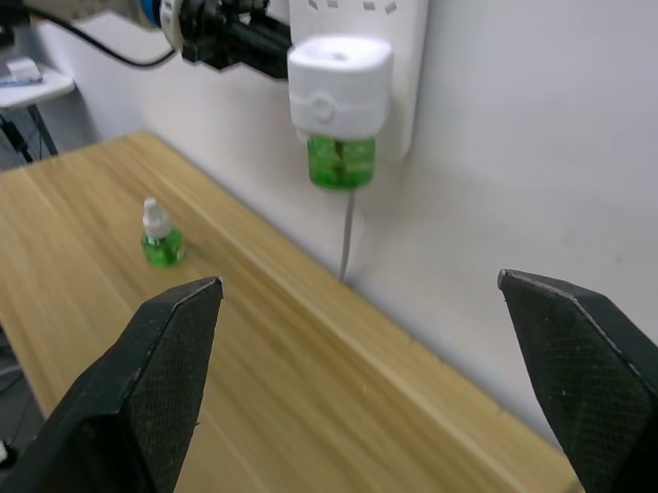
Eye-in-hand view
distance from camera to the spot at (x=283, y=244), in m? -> 0.528 m
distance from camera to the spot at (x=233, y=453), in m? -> 0.339 m
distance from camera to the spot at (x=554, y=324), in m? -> 0.079 m
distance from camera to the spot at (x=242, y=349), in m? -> 0.415 m
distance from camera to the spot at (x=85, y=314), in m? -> 0.441 m
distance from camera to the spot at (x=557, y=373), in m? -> 0.078 m
